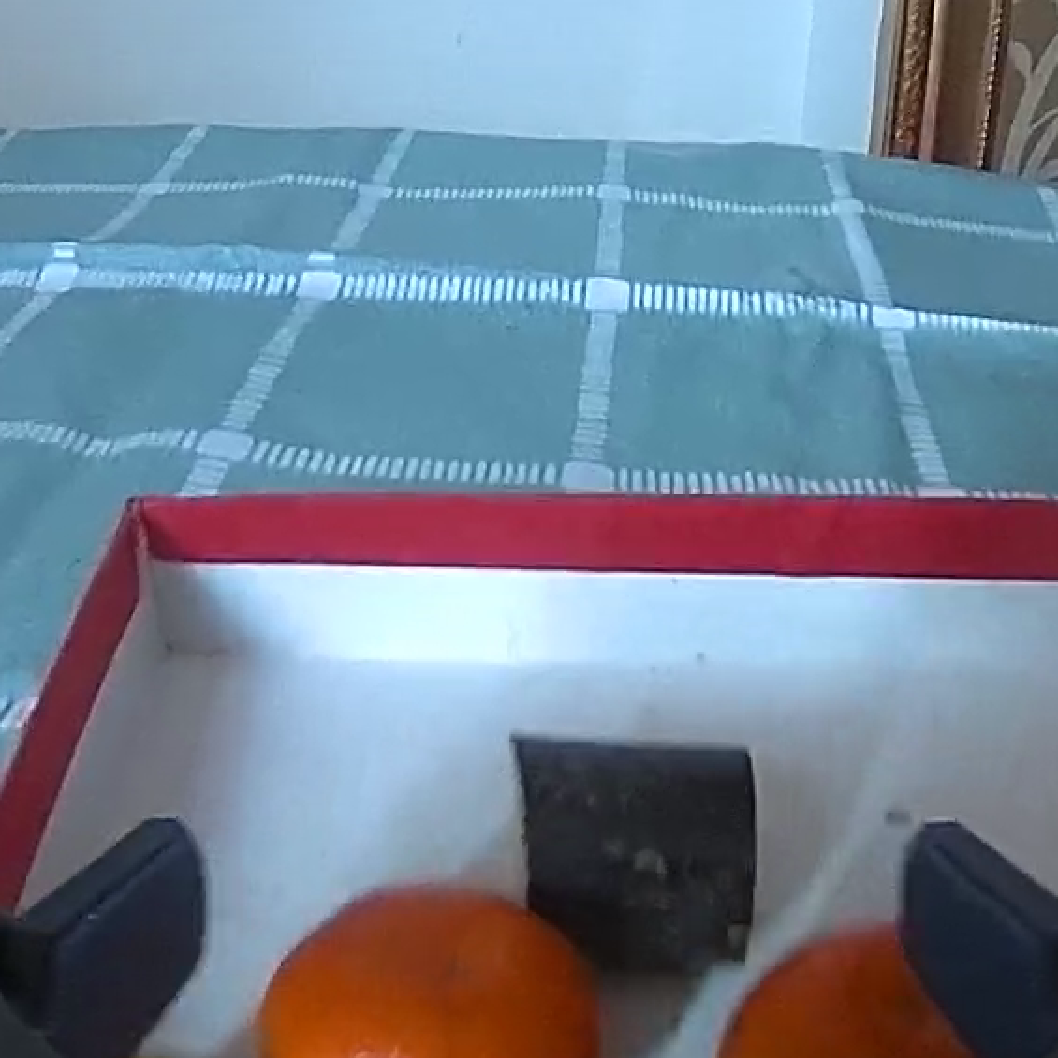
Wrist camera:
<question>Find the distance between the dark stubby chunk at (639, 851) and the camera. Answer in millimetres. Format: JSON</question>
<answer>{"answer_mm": 185}</answer>
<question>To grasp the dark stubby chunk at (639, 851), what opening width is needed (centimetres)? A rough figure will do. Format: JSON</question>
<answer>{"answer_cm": 3}</answer>
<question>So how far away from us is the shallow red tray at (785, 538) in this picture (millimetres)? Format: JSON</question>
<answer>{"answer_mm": 264}</answer>
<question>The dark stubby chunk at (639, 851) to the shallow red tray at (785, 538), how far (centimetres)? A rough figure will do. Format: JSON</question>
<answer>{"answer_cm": 9}</answer>
